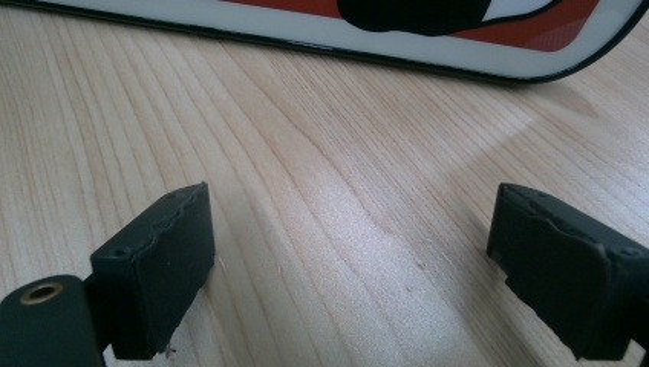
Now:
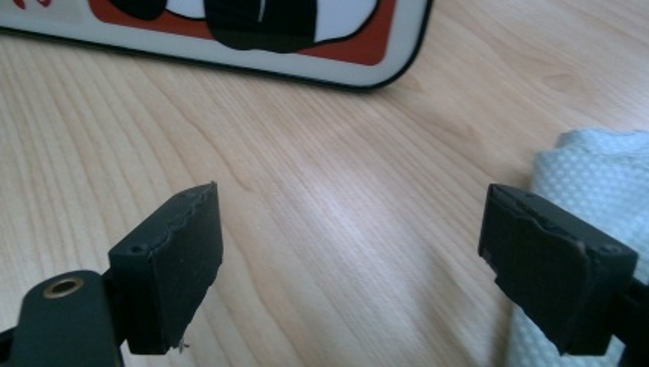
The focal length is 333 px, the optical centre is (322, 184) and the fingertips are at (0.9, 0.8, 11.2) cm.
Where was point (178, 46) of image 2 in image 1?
[287, 26]
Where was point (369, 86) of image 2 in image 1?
[536, 79]
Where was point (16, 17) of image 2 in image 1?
out of view
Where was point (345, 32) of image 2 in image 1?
[527, 9]
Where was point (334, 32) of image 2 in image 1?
[512, 9]
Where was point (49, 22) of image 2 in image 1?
out of view
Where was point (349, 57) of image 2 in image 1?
[523, 41]
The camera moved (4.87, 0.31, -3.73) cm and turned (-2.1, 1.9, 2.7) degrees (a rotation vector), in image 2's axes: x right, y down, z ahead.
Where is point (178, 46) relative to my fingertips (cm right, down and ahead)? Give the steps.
Match in image 1: (287, 26)
Lens distortion: small
Without the rotation = (287, 26) rotated by (2.1, -1.9, -2.7) degrees = (267, 12)
Parallax in x = 267 - 178 = 89 px
Pixels from centre = 267 - 322 = -55 px
Depth = (focal length * move right - pixels from centre * move ahead) / parallax = (333 * 4.87 - (-55) * (-3.73)) / 89 = (1621.71 - 205.15) / 89 = 1416.56 / 89 = 15.9 cm
Right of the camera = (x - centre x) * depth / focal length = (178 - 322) * 15.9 / 333 = -6.9 cm
Down from the camera = (y - centre y) * depth / focal length = (46 - 184) * 15.9 / 333 = -6.6 cm
From the fingertips = (right, down, depth) - fingertips = (-6.9, -6.6, 15.9) - (0.9, 0.8, 11.2) = (-7.8, -7.4, 4.7) cm
Would the fingertips close on that exact spot? no
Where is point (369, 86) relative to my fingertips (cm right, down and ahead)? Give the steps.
Match in image 1: (536, 79)
Lens distortion: small
Without the rotation = (536, 79) rotated by (2.1, -1.9, -2.7) degrees = (518, 58)
Parallax in x = 518 - 369 = 149 px
Pixels from centre = 518 - 322 = 196 px
Depth = (focal length * move right - pixels from centre * move ahead) / parallax = (333 * 4.87 - 196 * (-3.73)) / 149 = (1621.71 - (-731.08)) / 149 = 2352.79 / 149 = 15.8 cm
Right of the camera = (x - centre x) * depth / focal length = (369 - 322) * 15.8 / 333 = 2.2 cm
Down from the camera = (y - centre y) * depth / focal length = (86 - 184) * 15.8 / 333 = -4.6 cm
From the fingertips = (right, down, depth) - fingertips = (2.2, -4.6, 15.8) - (0.9, 0.8, 11.2) = (1.3, -5.4, 4.6) cm
Would the fingertips close on that exact spot? no
